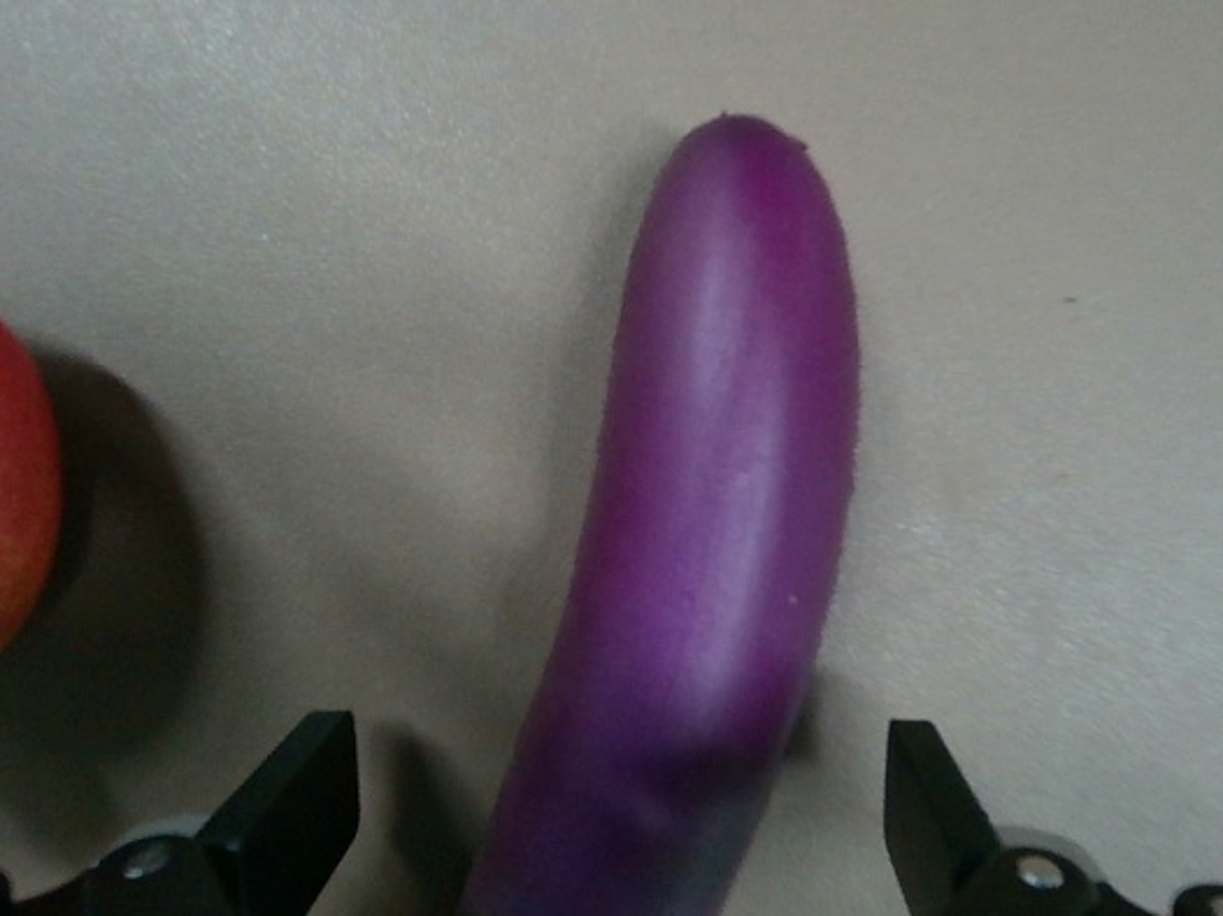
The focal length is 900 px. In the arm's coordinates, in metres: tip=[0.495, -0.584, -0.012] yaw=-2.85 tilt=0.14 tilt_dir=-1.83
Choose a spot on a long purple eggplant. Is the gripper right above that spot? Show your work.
Long purple eggplant: pixel (654, 735)
Where the gripper would land: (622, 771)
Error right in the picture ≈ 0.004 m
Error up in the picture ≈ 0.020 m
Picture right, in the arm's axes = (cos(yaw), sin(yaw)) = (cos(-2.85), sin(-2.85)) = (-0.958, -0.287)
Picture up, in the arm's axes = (-sin(yaw), cos(yaw)) = (0.287, -0.958)
Move = error right · picture right + error up · picture up = 0.004 · (-0.958, -0.287) + 0.020 · (0.287, -0.958) = (0.002, -0.020) m
Target = tip + move = (0.495, -0.584) + (0.002, -0.020) = (0.497, -0.604) m
Distance to move = √(0.002² + (-0.020)²) = 0.02010 m
Lined up (within 0.02 m)? 0.02010 ≥ 0.02, so no
